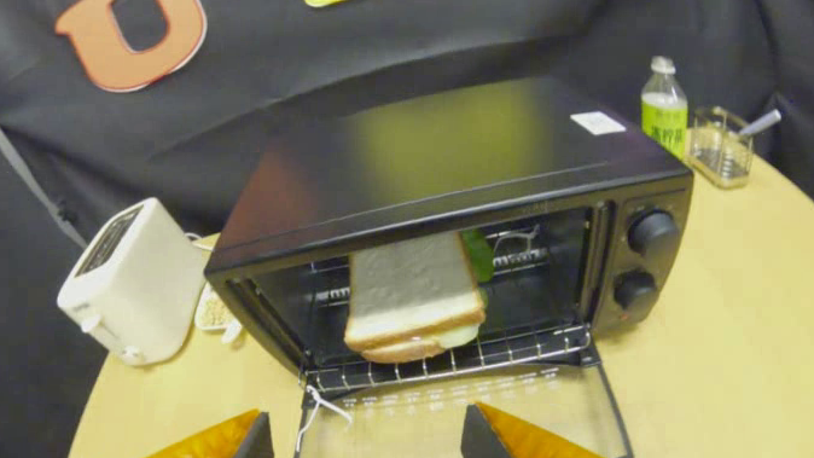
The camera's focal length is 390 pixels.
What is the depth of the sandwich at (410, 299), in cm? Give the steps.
Actual size ≈ 9.4 cm
Endpoints: (349, 313), (477, 285)
Apparent size = √((477 − 349)² + (313 − 285)²) = 131 px
Distance from the camera = focal length × actual size ÷ apparent size = 390 × 9.4 ÷ 131 = 28.0 cm
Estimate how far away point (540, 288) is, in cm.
33.1
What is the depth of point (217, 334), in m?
0.466
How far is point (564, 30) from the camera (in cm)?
51.3
